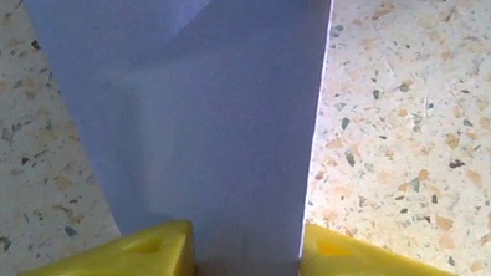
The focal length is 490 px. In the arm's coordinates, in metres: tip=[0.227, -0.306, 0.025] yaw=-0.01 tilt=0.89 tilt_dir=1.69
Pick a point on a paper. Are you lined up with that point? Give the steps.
Paper: pixel (182, 47)
Where the gripper would land if lowered vertically: (237, 249)
Offset right in the picture ≈ -0.013 m
Offset up in the picture ≈ 0.045 m
Picture right, in the arm's axes = (cos(yaw), sin(yaw)) = (cos(-0.01), sin(-0.01)) = (1.000, -0.010)
Picture up, in the arm's axes = (-sin(yaw), cos(yaw)) = (0.010, 1.000)
Move = offset right × picture right + offset up × picture up = -0.013 × (1.000, -0.010) + 0.045 × (0.010, 1.000) = (-0.013, 0.045) m
Target = tip + move = (0.227, -0.306) + (-0.013, 0.045) = (0.214, -0.261) m
Length of the move = √((-0.013)² + 0.045²) = 0.047 m
Lined up (within 0.02 m)? 0.047 ≥ 0.02, so no
